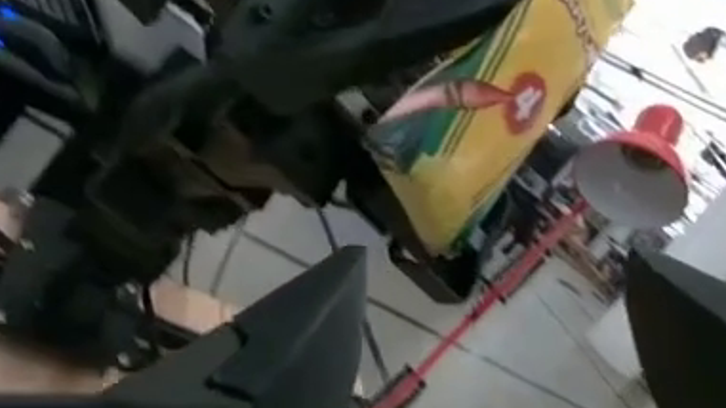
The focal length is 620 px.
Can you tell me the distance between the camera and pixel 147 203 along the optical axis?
0.30m

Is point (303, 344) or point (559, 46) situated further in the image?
point (559, 46)

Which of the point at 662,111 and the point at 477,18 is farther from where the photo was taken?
the point at 662,111

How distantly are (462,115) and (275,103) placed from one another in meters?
0.07

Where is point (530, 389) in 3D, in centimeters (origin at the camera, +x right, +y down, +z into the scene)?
(113.2, 124.4, 411.7)

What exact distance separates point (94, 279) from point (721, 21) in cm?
469.5

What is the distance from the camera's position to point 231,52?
0.574 ft

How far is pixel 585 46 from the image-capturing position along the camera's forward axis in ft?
0.48

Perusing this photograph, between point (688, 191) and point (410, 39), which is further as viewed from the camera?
point (688, 191)

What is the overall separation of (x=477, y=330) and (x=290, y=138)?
436.2 centimetres

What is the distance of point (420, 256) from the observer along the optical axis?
219 mm

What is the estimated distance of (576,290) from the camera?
19.259 ft

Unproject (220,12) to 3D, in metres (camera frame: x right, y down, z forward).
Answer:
(-0.040, -0.055, 0.179)

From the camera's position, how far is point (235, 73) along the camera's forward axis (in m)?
0.18

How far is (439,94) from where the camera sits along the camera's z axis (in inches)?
5.14

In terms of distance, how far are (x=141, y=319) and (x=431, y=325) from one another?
337.4 cm

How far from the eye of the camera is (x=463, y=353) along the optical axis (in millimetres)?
3874

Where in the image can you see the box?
[505, 86]
